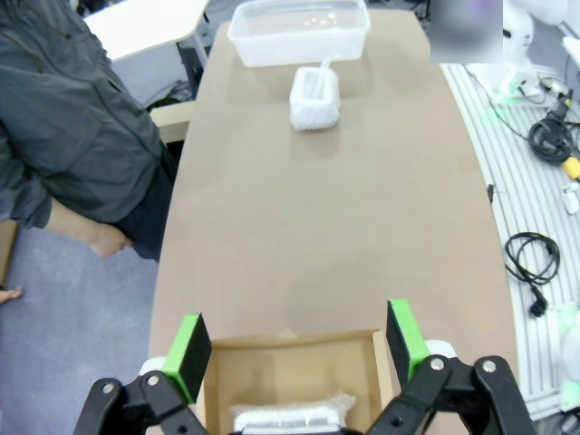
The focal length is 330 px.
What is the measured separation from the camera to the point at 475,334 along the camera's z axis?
1.430 ft

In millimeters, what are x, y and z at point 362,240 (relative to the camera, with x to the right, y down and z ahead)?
(113, 29, 528)

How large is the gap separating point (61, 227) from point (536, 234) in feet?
3.47

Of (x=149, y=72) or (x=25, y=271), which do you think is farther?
(x=149, y=72)

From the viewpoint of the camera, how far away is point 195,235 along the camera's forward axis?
0.57 m

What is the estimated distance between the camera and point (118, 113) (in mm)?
626

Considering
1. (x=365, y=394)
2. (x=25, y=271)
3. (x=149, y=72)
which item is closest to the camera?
(x=365, y=394)

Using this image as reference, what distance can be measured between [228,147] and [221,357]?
1.319 feet

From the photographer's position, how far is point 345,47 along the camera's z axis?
0.68 metres

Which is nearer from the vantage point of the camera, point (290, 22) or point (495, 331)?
point (495, 331)

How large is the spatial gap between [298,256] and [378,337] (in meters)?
0.20

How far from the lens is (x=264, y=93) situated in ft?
2.32

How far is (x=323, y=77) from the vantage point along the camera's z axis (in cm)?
62.8

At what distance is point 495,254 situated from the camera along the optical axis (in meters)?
0.49

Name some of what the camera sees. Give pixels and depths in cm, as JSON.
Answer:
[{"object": "box", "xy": [273, 381], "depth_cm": 44.7}]

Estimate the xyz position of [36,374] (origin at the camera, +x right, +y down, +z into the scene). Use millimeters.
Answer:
(-1522, 904, 1373)

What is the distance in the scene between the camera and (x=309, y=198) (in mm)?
573

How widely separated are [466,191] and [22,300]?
2.40 metres
